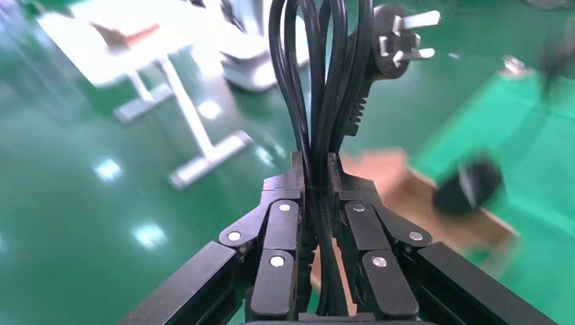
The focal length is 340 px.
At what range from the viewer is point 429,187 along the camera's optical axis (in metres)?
0.534

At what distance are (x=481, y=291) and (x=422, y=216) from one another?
0.464 meters

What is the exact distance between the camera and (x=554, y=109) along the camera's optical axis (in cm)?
60.2

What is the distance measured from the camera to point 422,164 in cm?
59.0

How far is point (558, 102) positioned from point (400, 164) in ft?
1.134

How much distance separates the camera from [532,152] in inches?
21.77

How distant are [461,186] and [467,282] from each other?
1.459 ft

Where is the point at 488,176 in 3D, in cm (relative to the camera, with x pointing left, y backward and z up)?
(-28.6, -47.4, -2.0)

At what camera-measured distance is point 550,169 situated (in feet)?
1.720

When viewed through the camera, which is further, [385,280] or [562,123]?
[562,123]

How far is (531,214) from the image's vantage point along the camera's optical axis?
48.5 cm

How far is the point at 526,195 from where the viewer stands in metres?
0.506

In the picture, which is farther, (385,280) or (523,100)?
(523,100)

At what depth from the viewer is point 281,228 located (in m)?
0.111

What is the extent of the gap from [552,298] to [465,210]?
14.3 cm

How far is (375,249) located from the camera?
0.101 m

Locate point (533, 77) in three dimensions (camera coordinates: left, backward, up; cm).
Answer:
(-49.7, -66.8, 17.1)

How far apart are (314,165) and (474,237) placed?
42.2 cm

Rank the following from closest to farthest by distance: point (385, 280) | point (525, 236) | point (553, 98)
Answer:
1. point (385, 280)
2. point (525, 236)
3. point (553, 98)

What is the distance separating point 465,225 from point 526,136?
0.738 feet

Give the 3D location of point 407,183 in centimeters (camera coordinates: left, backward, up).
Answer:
(-19.9, -55.8, -3.4)

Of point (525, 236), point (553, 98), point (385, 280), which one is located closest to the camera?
point (385, 280)
